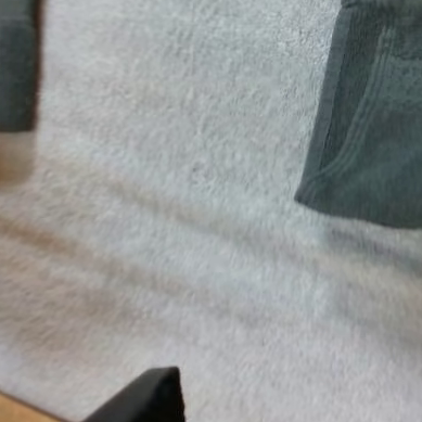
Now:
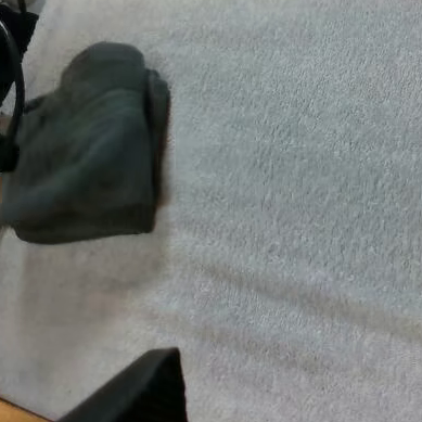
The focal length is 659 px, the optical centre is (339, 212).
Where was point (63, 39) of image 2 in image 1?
out of view
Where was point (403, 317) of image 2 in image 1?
[366, 268]
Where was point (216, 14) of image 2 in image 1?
out of view
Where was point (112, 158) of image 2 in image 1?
out of view
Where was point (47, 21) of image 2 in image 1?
out of view
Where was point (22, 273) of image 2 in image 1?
out of view
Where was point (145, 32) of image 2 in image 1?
out of view
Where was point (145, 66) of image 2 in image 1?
out of view
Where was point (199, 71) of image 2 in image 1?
out of view
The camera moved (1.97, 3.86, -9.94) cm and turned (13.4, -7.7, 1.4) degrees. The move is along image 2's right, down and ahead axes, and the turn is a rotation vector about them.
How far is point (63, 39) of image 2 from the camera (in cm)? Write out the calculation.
Match in image 1: out of view, so can't triangulate
Depth by eye ≈ 68.0 cm
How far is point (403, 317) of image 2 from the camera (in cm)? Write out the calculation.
Match in image 1: (366, 268)
Lens distortion: small
Without the rotation = (366, 268) rotated by (-13.4, 7.7, -1.4) degrees = (463, 430)
Parallax in y = 430 - 317 = 113 px
Pixels from centre = 430 - 212 = 218 px
Depth = (focal length · move down - pixels from centre · move ahead) / parallax = (659 · 3.86 - 218 · (-9.94)) / 113 = (2543.74 - (-2166.92)) / 113 = 4710.66 / 113 = 41.7 cm
